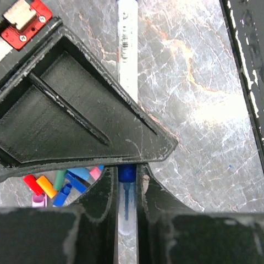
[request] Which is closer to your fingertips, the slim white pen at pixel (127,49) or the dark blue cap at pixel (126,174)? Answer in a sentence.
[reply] If you compare the slim white pen at pixel (127,49) and the dark blue cap at pixel (126,174), the one nearest the gripper jaws is the dark blue cap.
